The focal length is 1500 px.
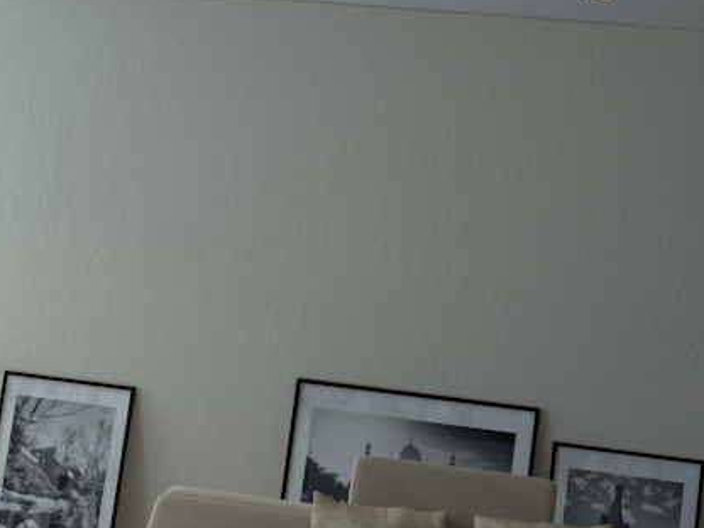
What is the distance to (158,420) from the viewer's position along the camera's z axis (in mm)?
7528

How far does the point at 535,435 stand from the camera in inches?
288

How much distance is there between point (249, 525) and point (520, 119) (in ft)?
8.57

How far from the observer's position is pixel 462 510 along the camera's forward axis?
5.88 metres

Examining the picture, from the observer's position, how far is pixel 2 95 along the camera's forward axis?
7653 mm

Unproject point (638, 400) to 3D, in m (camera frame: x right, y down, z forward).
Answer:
(1.35, 0.65, 7.33)

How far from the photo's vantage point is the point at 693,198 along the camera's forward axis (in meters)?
7.34

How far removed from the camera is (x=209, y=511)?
19.4 ft

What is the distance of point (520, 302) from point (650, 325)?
613mm

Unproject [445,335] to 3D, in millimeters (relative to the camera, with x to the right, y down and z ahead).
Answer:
(452, 353, 7416)

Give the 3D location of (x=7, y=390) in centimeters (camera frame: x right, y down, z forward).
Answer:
(-177, 65, 757)

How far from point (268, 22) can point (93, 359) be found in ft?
6.25

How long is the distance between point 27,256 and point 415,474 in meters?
2.69

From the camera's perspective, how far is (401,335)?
7433mm

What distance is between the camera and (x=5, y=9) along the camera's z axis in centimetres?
767

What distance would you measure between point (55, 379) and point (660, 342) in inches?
117

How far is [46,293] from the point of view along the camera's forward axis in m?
7.60

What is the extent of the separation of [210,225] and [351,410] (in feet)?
3.80
